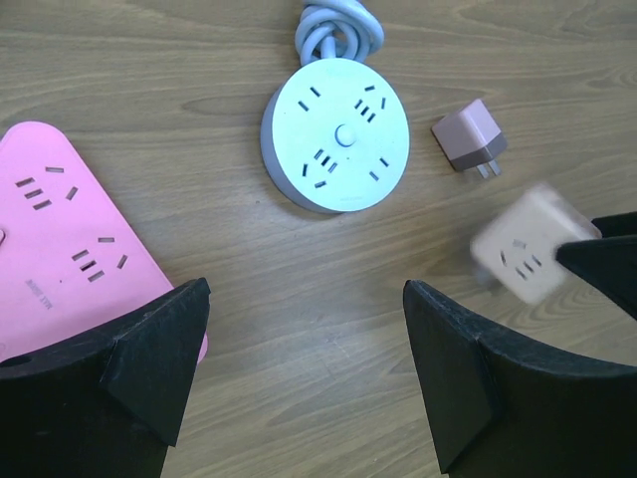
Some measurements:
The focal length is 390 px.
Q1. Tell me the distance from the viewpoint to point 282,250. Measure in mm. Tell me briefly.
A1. Judging by eye, point 282,250 is 268mm from the camera.

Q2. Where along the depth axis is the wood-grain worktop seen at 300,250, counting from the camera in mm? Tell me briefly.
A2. The wood-grain worktop seen at 300,250 sits 273mm from the camera.

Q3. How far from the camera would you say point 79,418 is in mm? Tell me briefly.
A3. Point 79,418 sits 72mm from the camera.

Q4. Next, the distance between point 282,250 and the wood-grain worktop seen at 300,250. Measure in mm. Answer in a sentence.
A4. The 3D distance between point 282,250 and the wood-grain worktop seen at 300,250 comes to 13mm.

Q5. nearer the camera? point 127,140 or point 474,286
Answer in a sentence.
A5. Between point 127,140 and point 474,286, the lens is nearest to point 127,140.

